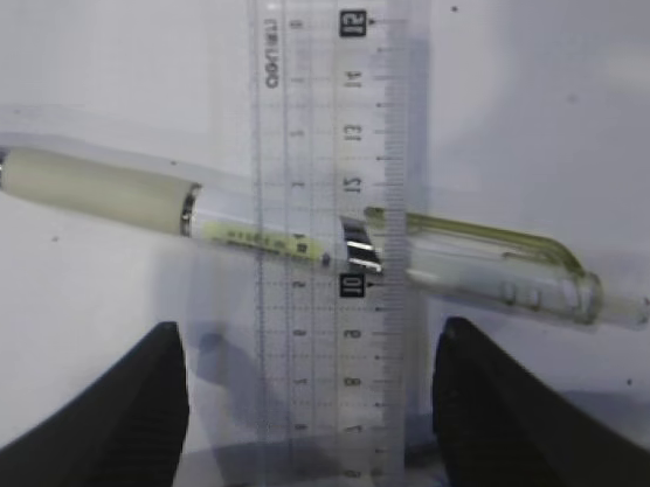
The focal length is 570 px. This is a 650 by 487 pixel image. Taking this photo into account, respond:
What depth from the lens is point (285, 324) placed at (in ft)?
0.39

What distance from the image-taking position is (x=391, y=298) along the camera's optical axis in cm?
11.7

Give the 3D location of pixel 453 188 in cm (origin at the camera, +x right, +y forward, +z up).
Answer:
(2.7, 12.3, 1.2)

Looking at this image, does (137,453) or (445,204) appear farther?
(445,204)

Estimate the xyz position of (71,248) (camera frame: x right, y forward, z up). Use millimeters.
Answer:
(-58, 130, -1)

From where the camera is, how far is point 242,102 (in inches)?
4.82

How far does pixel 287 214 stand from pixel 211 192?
17 mm

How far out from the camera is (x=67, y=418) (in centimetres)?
8.1

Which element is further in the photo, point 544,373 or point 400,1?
point 544,373

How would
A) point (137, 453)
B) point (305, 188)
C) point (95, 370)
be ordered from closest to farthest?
point (137, 453), point (305, 188), point (95, 370)

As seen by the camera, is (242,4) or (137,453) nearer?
(137,453)

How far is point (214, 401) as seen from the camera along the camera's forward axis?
0.442 feet

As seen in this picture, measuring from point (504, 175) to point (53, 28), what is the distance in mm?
102

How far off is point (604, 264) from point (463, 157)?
0.04 meters

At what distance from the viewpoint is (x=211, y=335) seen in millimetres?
132

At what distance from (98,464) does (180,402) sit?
0.127 ft

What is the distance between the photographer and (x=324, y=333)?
0.12 m

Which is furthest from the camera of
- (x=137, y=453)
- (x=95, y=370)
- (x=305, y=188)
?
(x=95, y=370)

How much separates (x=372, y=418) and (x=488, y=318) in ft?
0.11

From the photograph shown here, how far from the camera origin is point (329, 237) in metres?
0.12

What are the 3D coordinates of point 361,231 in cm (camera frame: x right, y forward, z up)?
(0.7, 11.6, 0.2)

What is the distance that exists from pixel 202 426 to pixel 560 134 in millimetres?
103

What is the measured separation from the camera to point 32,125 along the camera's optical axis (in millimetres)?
126
